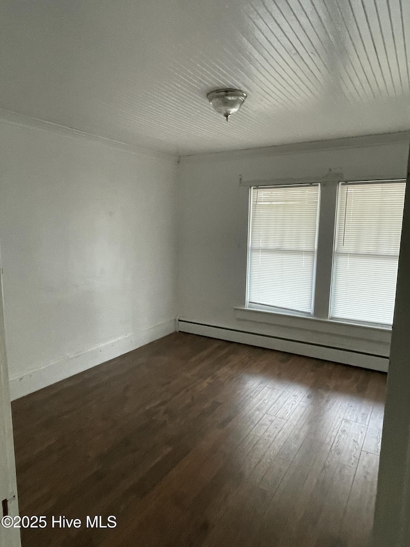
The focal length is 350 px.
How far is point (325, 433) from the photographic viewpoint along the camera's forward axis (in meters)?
2.80

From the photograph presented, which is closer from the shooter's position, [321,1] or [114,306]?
[321,1]

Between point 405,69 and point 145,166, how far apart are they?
10.1ft

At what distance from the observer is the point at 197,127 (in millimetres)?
3459

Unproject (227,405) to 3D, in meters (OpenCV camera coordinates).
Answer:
(0.20, 1.19, 3.17)

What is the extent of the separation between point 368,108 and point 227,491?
3.02 m

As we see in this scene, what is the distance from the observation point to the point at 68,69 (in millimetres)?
2139

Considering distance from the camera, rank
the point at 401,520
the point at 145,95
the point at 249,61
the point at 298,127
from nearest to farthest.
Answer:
the point at 401,520 → the point at 249,61 → the point at 145,95 → the point at 298,127

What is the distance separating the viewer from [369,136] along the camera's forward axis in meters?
3.71

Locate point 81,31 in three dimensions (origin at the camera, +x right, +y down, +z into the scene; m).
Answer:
(-0.61, -1.19, 1.72)

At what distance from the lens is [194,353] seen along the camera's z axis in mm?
4469

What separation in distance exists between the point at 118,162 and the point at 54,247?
1.30 metres

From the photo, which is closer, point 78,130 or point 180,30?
point 180,30

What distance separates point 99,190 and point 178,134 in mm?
1049

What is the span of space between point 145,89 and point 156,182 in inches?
88.3

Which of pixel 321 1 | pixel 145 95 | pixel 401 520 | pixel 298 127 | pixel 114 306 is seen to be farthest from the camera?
pixel 114 306

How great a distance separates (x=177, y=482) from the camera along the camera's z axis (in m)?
2.22

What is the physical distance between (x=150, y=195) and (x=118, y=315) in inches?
63.2

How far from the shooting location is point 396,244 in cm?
378

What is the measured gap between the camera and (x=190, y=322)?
5.22 meters

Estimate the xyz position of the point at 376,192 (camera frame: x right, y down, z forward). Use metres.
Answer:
(1.85, -0.88, 3.79)

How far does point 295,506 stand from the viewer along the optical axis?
2.04 metres

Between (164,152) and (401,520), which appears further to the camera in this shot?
(164,152)
